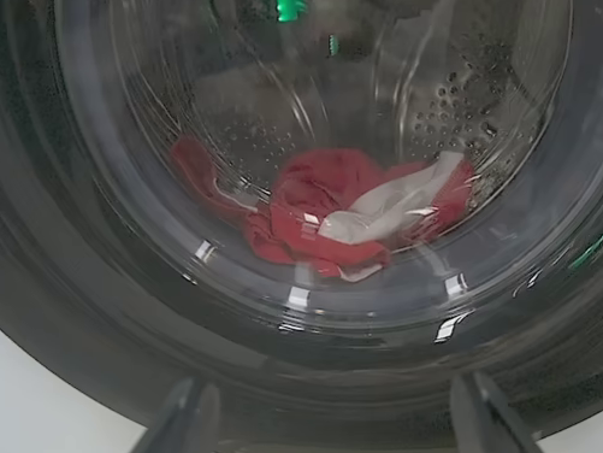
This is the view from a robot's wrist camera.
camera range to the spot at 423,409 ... 34.0 cm
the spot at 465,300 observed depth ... 35.7 cm
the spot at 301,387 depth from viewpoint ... 34.4 cm
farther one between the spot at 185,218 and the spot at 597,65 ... the spot at 185,218
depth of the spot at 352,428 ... 34.6 cm
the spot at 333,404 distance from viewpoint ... 34.4 cm
